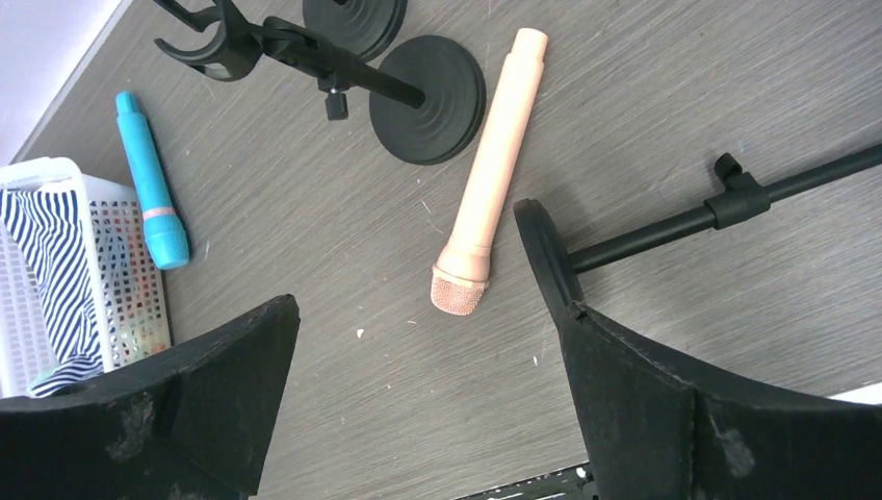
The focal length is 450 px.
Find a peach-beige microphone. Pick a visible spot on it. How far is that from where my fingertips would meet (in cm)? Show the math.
Where the fingertips would meet: at (426, 310), depth ≈ 14.9 cm
Peach-beige microphone: at (461, 270), depth ≈ 36.5 cm
Forward = object depth - fingertip depth = 36.5 - 14.9 = 21.6 cm
Right of the fingertips ≈ 2.4 cm
Down from the fingertips ≈ -0.6 cm
Total distance = √(forward² + right² + down²) = √(21.6² + 2.4² + (-0.6)²) = 21.7 cm
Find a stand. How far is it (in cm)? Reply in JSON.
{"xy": [426, 89], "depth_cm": 38.6}
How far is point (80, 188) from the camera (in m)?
0.48
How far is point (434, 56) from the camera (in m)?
0.38
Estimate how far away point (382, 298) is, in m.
0.45
